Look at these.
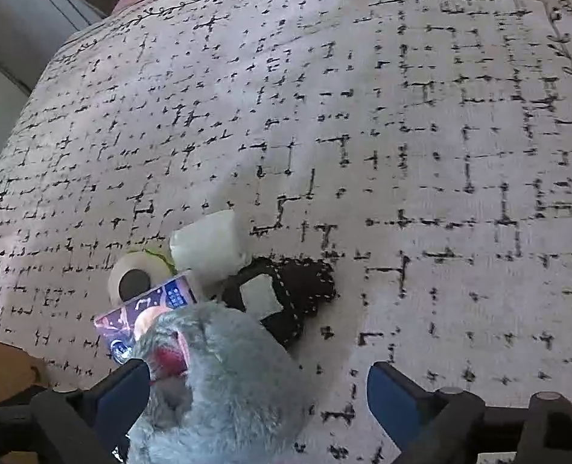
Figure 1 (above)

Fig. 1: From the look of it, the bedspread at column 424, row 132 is 269 millimeters from the camera.
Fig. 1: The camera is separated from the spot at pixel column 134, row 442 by 184 millimeters.
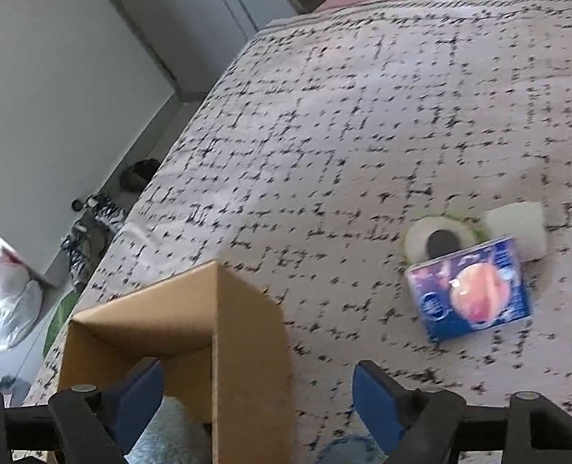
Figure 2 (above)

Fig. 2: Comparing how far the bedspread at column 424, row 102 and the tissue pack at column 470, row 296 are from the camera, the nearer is the tissue pack.
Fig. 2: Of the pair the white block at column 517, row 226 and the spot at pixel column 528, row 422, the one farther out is the white block at column 517, row 226.
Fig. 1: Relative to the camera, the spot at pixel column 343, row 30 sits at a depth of 346 millimeters.
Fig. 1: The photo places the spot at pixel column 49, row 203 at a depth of 440 millimeters.
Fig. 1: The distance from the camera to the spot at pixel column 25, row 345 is 357 millimeters.
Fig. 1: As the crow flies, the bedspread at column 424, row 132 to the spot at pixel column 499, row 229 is 80 millimeters.
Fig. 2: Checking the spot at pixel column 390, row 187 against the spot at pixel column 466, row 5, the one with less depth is the spot at pixel column 390, row 187.
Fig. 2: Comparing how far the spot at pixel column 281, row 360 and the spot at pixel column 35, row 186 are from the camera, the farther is the spot at pixel column 35, row 186.
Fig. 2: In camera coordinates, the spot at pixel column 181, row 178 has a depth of 542 millimeters.
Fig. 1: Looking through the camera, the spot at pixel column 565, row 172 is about 221 millimeters away.
